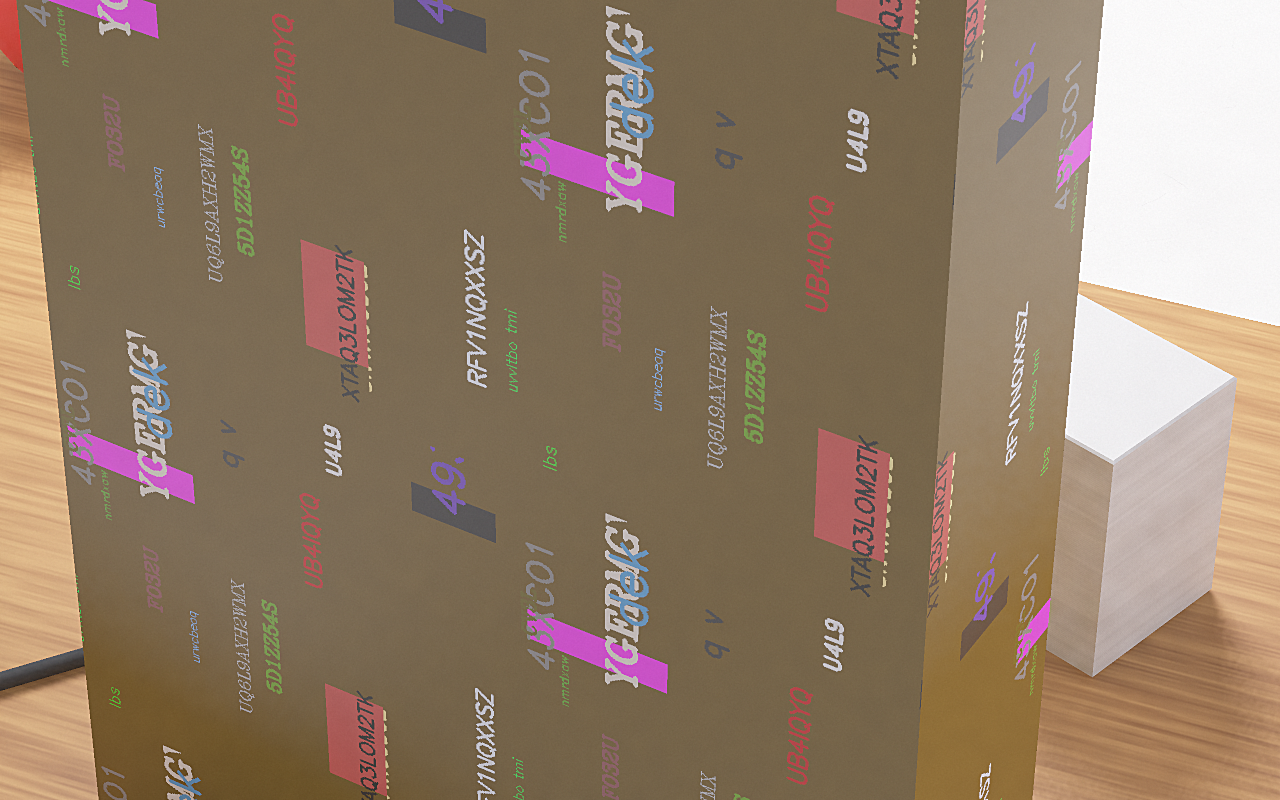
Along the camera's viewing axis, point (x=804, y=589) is 780 mm out.
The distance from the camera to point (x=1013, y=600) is 809 mm.
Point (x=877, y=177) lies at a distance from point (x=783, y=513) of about 85 mm.
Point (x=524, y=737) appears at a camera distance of 848 mm.
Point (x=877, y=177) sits 714 mm from the camera.
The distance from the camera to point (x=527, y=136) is 754 mm.
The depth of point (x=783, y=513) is 771 mm.
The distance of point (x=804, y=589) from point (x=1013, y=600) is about 52 mm.
